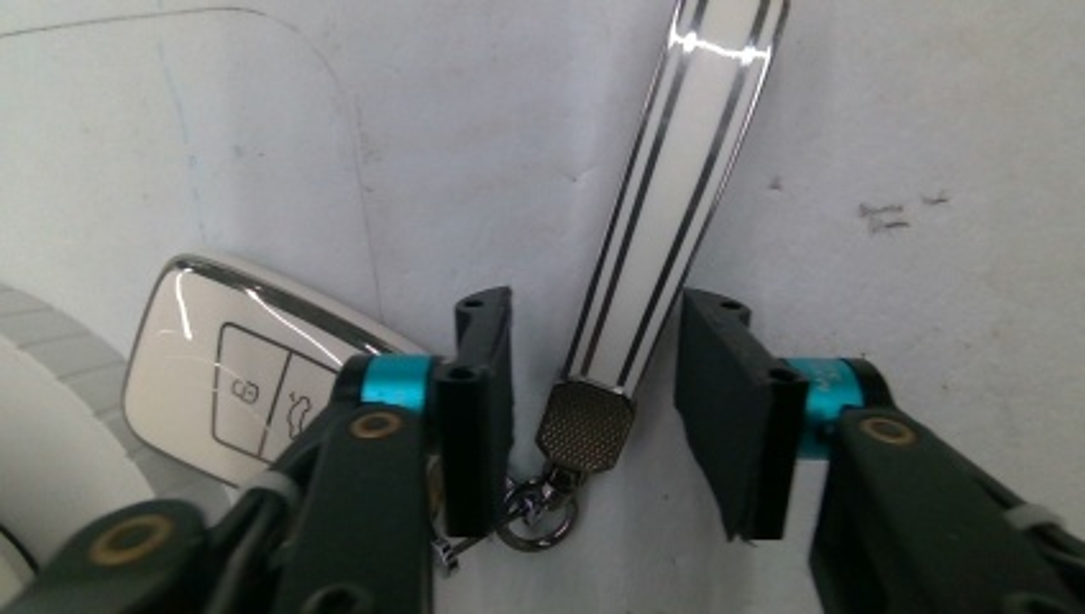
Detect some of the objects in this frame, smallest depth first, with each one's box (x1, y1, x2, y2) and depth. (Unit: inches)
1. white metal keychain strap: [509, 0, 788, 512]; 3.4 in
2. white car key fob: [123, 256, 422, 484]; 4.1 in

